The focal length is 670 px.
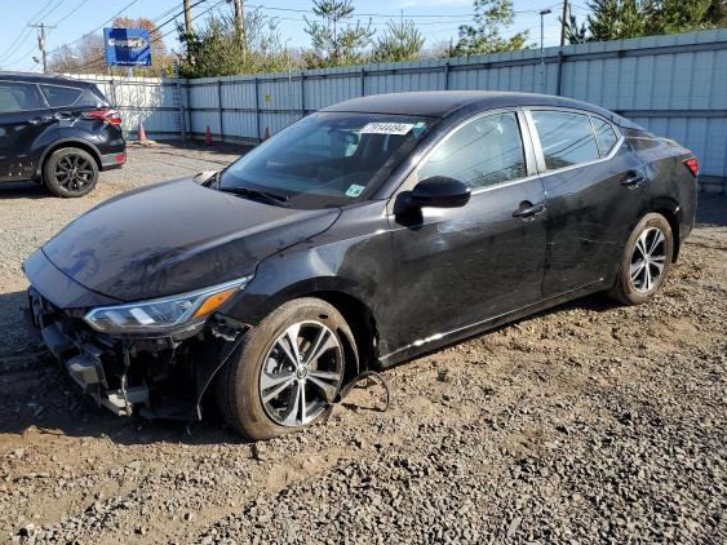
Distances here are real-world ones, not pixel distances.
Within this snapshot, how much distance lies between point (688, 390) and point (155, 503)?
9.76 ft

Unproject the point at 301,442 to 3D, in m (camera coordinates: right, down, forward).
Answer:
(-0.31, 0.84, 3.30)

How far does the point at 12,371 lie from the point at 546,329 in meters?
3.55

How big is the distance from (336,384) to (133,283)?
1.14 meters

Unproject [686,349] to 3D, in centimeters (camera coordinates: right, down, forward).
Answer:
(215, 51, 452)

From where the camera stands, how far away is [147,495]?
2872mm

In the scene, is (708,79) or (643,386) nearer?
(643,386)

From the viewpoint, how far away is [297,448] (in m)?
3.24

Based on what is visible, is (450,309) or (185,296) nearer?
(185,296)

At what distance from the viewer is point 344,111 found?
4582mm

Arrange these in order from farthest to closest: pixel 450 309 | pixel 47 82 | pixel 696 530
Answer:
pixel 47 82
pixel 450 309
pixel 696 530

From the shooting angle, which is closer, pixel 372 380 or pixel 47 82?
pixel 372 380

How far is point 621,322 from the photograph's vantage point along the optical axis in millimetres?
5006

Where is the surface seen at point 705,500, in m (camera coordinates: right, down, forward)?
(1.44, 0.96, 2.86)

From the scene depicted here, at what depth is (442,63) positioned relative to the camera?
48.5 ft

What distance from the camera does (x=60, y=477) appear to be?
2.99 meters

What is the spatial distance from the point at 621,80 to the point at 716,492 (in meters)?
10.1

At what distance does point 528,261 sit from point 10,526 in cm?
310

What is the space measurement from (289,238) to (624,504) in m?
1.90

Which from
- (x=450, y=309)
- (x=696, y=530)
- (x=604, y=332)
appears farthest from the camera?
(x=604, y=332)

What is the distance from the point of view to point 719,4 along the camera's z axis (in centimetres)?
2890

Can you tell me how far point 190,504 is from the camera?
2822mm

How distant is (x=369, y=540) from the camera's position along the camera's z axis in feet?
8.51
